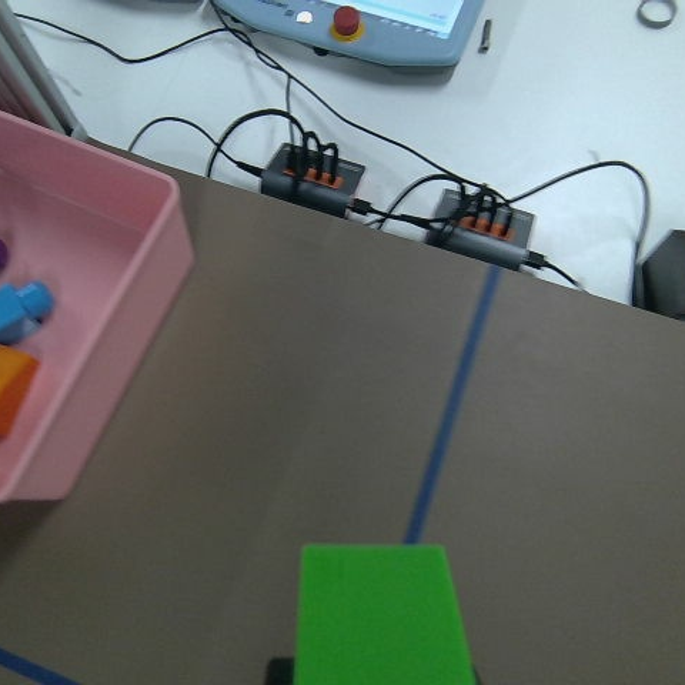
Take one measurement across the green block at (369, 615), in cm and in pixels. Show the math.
True span ≈ 3.2 cm
Edge pixels: (297, 615), (460, 615)
Span in pixels = 460 - 297 = 163 px
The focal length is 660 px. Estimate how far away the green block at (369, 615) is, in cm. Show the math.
Distance from the camera = focal length * true span / span in pixels = 660 * 3.2 / 163 = 13.0 cm
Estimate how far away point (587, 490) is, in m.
0.478
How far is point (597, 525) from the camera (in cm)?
46.9
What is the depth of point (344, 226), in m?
0.556
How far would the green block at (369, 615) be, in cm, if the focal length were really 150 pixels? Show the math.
Distance from the camera = focal length * true span / span in pixels = 150 * 3.2 / 163 = 2.9 cm
